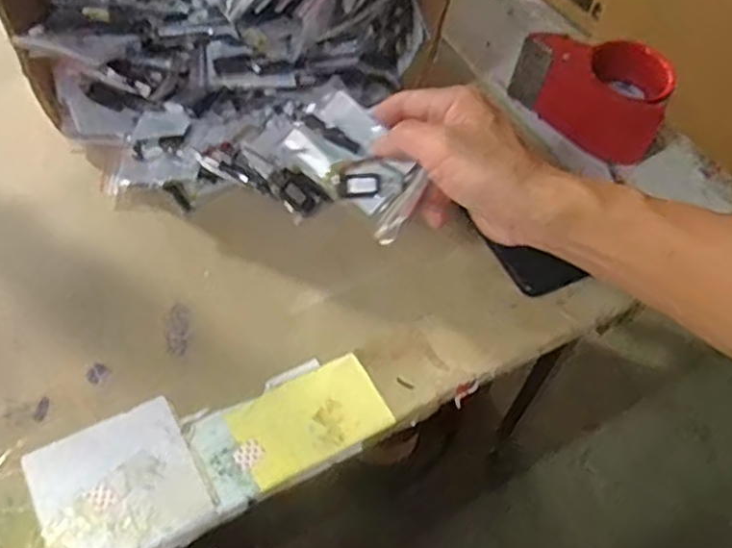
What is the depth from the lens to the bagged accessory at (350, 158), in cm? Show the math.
Opposite edges: (302, 109), (413, 211)
True span across the line of sight ≈ 10.5 cm
Span in pixels = √((413 − 302)² + (211 − 109)²) = 151 px
Focal length ≈ 680 px
Depth = focal length × true span / span in pixels = 680 × 10.5 / 151 = 47.3 cm
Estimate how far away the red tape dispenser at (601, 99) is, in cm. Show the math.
Opposite edges: (515, 63), (663, 118)
True span across the line of sight ≈ 15.0 cm
Span in pixels = √((663 − 515)² + (118 − 63)²) = 158 px
Depth = focal length × true span / span in pixels = 680 × 15.0 / 158 = 64.6 cm
